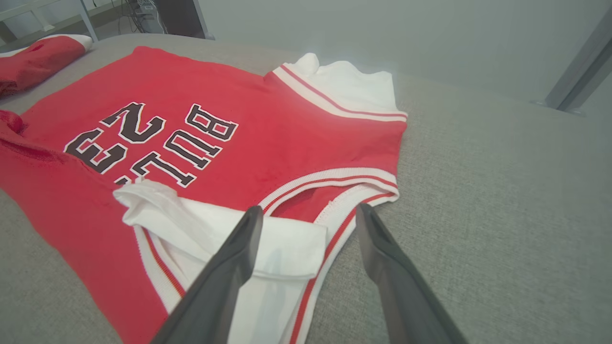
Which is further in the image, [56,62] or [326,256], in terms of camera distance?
[56,62]

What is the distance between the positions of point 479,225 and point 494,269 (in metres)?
0.030

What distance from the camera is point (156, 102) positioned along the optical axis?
9.91 inches

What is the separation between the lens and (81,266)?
0.470 ft

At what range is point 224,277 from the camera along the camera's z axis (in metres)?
0.068

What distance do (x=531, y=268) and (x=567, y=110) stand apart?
52.4 centimetres

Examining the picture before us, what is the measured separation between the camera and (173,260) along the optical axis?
13.6cm

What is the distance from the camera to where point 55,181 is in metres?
0.186

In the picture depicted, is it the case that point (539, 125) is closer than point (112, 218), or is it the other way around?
point (112, 218)

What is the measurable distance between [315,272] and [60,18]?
1.989 metres

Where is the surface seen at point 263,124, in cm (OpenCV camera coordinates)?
(-4.0, -4.3, 21.9)

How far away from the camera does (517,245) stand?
0.149 meters

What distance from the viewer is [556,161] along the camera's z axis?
0.665 feet

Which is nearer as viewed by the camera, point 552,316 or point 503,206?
point 552,316

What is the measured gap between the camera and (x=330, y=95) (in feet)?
0.789

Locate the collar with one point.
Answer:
[334, 183]

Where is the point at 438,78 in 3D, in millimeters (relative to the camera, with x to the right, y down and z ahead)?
(301, -209, 522)

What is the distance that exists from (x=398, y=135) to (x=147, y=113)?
0.819ft
